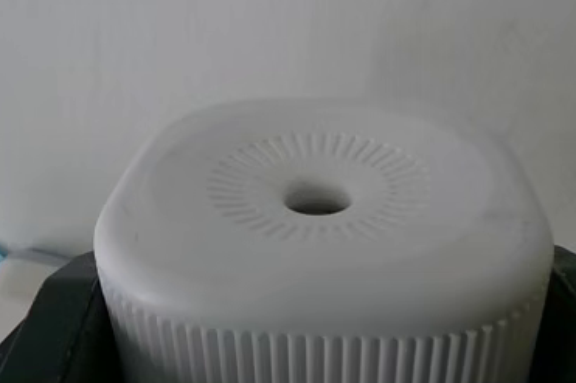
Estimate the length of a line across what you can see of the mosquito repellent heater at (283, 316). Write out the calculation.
Physical size ≈ 5.1 cm
Edges: (104, 291), (531, 352)
Size in pixels = √((531 - 104)² + (352 - 291)²) = 431 px
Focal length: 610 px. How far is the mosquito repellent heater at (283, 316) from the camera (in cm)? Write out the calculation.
Depth = focal length × physical size / size in pixels = 610 × 5.1 / 431 = 7.2 cm
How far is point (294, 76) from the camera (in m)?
0.189
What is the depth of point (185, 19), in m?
0.180
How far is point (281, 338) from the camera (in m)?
0.064
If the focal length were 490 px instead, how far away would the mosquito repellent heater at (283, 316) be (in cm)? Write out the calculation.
Depth = focal length × physical size / size in pixels = 490 × 5.1 / 431 = 5.8 cm
